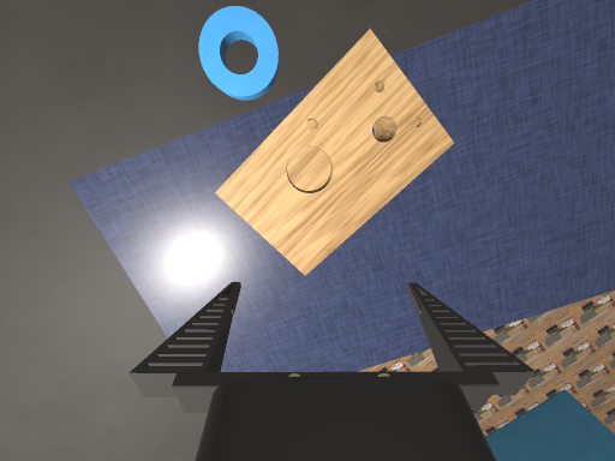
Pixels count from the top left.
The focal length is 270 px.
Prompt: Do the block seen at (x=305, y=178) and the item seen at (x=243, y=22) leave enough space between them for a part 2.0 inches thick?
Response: No

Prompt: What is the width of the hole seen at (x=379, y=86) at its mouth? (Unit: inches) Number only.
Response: 0.3

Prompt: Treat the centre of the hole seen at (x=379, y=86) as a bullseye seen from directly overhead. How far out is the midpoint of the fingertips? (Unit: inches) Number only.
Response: 5.2

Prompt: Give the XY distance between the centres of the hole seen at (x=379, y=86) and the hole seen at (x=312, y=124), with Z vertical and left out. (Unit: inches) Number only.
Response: 2.2

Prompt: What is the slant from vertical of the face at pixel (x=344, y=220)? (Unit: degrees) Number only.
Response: 90

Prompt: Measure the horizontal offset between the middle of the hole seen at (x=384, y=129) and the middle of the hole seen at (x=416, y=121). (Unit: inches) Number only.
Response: 1.0

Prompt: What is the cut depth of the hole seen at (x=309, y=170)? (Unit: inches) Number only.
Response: 0.5

